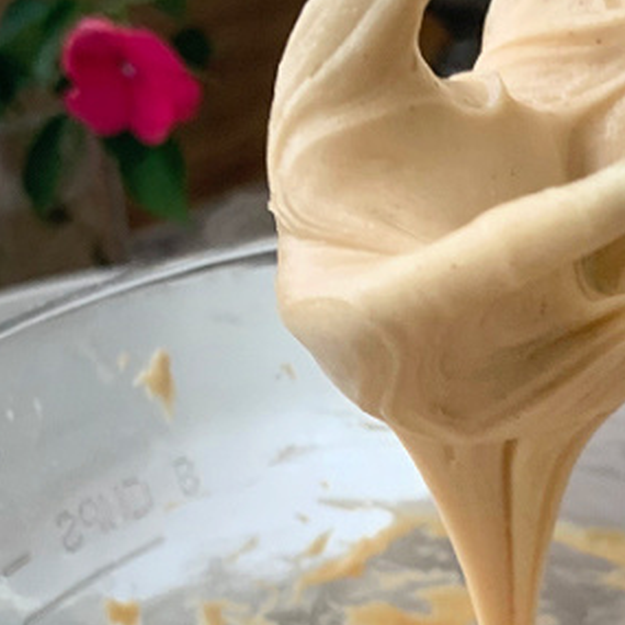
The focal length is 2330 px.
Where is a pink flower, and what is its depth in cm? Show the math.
Location: (128, 82)
Endpoints: (64, 44), (191, 117)
Apparent size = √((191 - 64)² + (117 - 44)²) = 146 px
True size ≈ 3.7 cm
Depth = focal length × true size / apparent size = 2330 × 3.7 / 146 = 59.0 cm
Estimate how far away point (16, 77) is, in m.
0.60
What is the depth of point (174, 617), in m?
0.54
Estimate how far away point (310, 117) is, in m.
0.39
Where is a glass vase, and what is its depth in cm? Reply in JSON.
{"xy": [12, 211], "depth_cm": 63.1}
